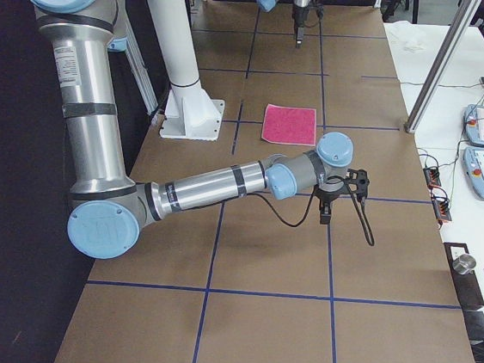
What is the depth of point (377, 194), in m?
1.24
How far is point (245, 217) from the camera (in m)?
1.18
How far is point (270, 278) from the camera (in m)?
1.04
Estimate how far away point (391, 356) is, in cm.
90.9
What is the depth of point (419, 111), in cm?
133.7
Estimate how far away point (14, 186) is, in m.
0.80
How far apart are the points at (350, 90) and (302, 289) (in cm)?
108.7
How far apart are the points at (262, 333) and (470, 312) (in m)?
0.70
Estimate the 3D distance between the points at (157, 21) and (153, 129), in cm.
48.7
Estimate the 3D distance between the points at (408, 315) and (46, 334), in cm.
114.1
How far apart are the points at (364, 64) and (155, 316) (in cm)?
162.1
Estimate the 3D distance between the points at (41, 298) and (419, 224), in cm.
127.3
